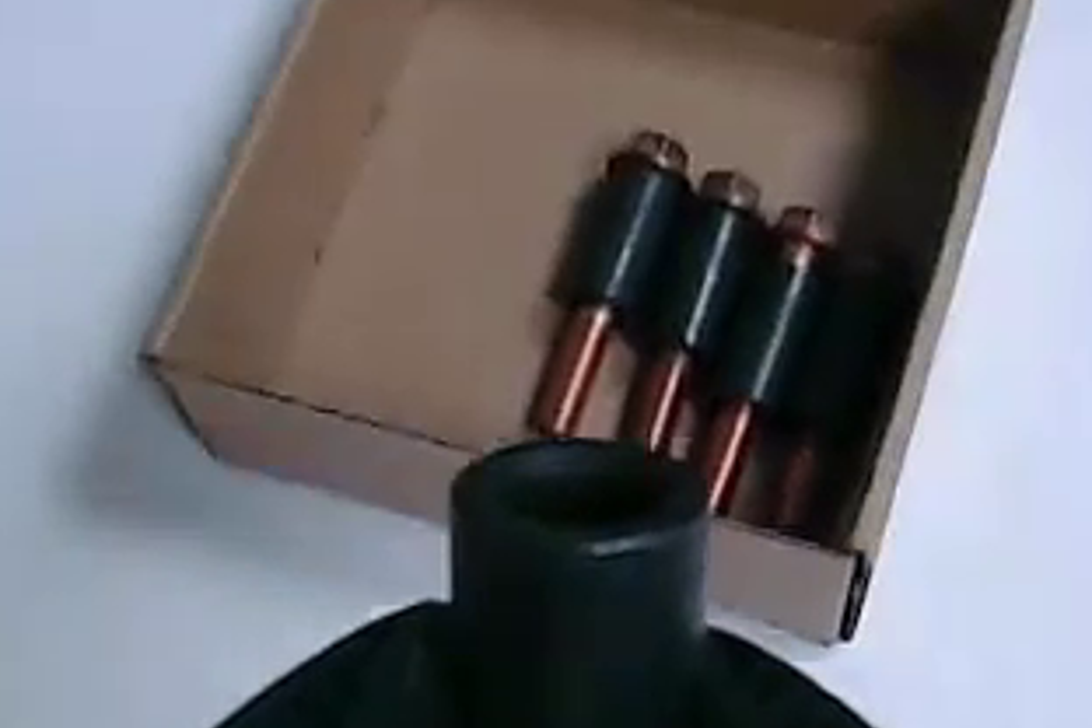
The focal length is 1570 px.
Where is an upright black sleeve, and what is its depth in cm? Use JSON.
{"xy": [575, 684], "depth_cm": 12.3}
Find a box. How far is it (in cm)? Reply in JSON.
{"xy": [316, 211], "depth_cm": 36.6}
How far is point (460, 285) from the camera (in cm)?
36.6
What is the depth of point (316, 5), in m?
0.349
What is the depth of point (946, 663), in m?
0.324
